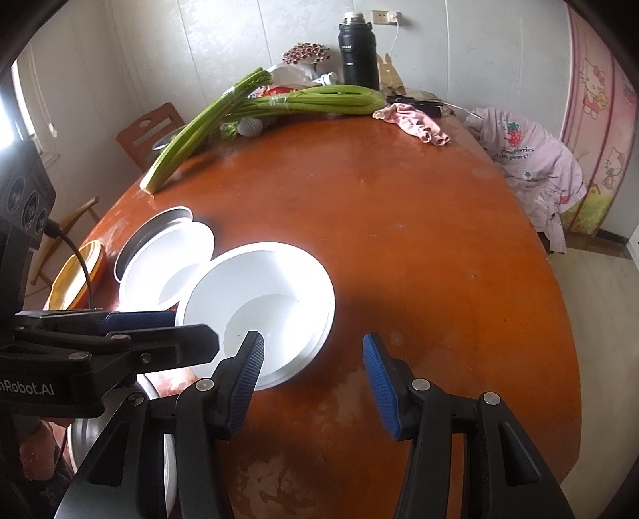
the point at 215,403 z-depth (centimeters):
7.0
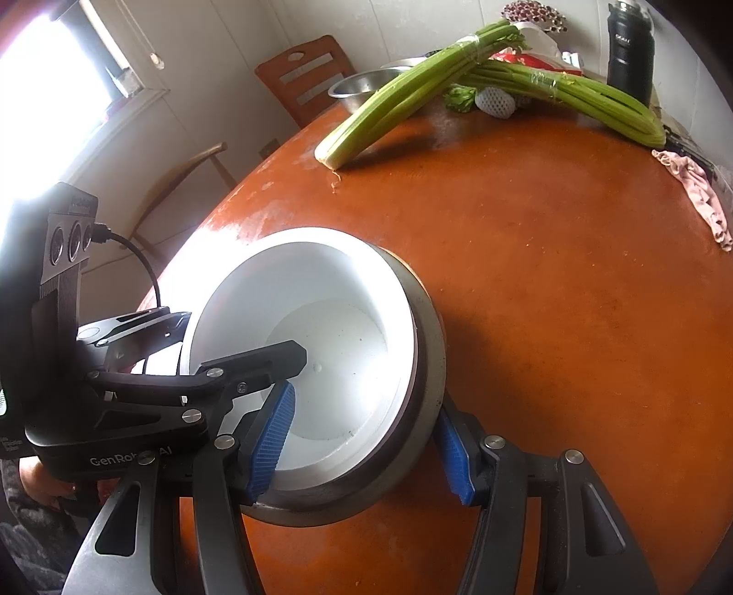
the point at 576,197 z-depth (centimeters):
21.3
